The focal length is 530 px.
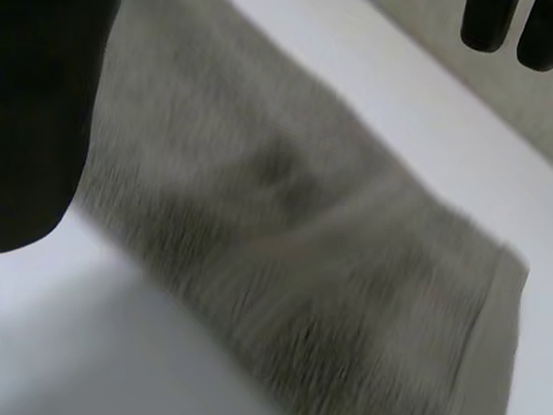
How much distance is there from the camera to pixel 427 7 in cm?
58.7

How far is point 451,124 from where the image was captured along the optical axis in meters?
0.481

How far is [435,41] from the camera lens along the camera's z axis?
593 mm

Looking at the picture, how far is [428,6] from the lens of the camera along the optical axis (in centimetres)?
58.6

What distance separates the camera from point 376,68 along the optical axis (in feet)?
1.569

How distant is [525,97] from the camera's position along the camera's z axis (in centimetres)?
55.3

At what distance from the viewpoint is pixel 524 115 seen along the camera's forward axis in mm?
559

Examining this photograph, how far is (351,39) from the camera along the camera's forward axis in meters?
0.495

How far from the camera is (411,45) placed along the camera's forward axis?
1.929 ft
